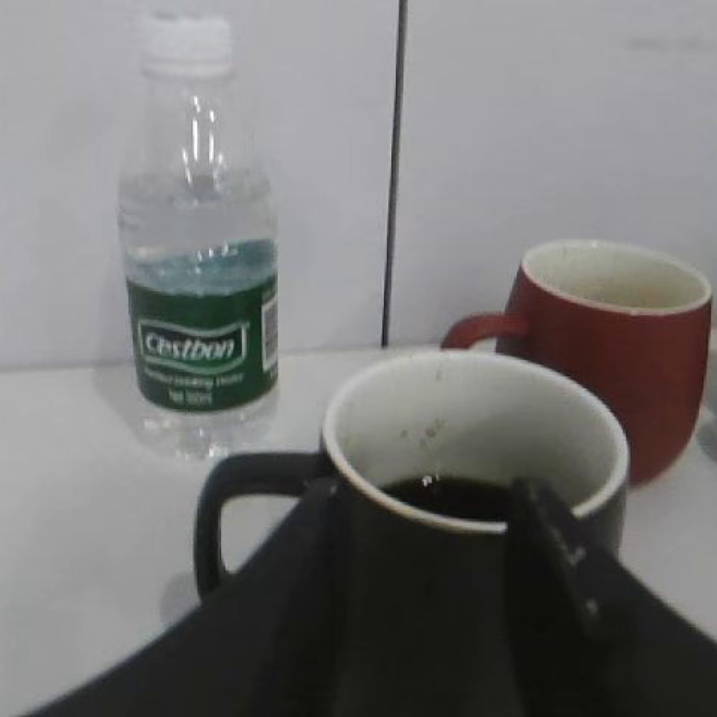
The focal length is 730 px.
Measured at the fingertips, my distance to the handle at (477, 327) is 0.180 m.
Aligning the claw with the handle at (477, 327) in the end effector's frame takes 0.023 m to the right and 0.031 m down.
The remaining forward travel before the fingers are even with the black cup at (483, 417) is 0.108 m.
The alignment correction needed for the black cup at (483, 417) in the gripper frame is 0.020 m to the right and 0.036 m down.
